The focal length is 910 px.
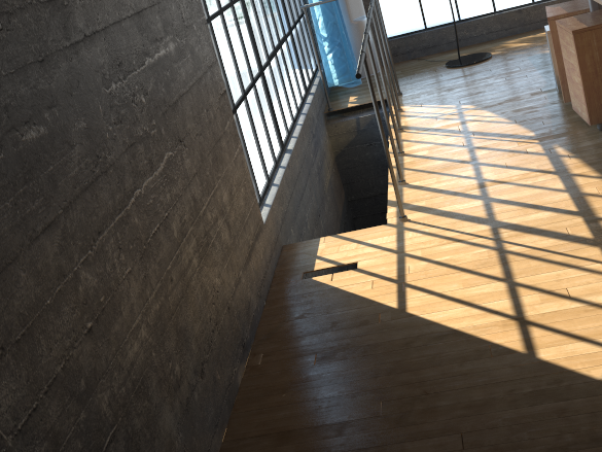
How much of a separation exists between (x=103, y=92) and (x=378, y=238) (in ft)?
6.56

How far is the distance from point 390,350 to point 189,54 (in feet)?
4.42

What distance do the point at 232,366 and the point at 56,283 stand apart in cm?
130

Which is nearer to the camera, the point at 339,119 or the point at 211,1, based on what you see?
the point at 339,119

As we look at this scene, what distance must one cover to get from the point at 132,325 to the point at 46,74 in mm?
688

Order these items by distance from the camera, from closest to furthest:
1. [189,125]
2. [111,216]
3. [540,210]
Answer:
[111,216] < [189,125] < [540,210]

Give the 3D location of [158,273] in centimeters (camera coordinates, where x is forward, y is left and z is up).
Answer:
(266, 41, -14)

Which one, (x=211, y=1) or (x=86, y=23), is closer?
(x=86, y=23)

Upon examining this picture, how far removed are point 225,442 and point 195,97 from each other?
1.28 metres

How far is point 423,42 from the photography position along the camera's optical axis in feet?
26.5

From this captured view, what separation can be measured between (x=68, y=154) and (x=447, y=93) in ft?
15.5

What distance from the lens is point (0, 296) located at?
1.76m

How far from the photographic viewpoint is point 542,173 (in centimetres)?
448

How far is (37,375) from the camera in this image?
6.07 ft

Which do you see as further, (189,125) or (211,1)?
(211,1)

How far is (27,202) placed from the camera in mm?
1935

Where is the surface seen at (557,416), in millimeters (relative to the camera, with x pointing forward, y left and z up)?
(2619, -712, -525)

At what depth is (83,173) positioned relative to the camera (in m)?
2.26

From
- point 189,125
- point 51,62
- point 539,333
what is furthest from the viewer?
point 189,125

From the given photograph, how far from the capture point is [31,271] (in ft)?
6.23

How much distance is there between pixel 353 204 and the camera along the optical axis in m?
7.33

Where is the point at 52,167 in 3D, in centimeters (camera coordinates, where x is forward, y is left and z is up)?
(209, 58, 14)

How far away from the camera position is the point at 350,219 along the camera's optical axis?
284 inches
